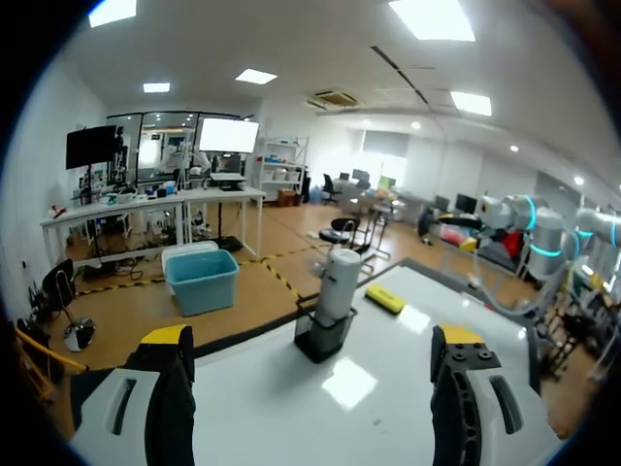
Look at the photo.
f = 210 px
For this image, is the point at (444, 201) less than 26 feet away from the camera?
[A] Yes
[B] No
[A]
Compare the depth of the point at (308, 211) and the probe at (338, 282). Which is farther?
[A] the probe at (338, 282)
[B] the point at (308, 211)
[B]
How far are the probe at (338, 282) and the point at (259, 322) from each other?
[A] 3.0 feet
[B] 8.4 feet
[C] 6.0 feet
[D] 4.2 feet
[D]
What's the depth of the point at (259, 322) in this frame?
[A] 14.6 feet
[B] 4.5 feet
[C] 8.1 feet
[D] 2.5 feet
[B]
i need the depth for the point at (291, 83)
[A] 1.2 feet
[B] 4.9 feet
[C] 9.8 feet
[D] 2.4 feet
[C]
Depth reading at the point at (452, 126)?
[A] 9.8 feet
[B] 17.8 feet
[A]
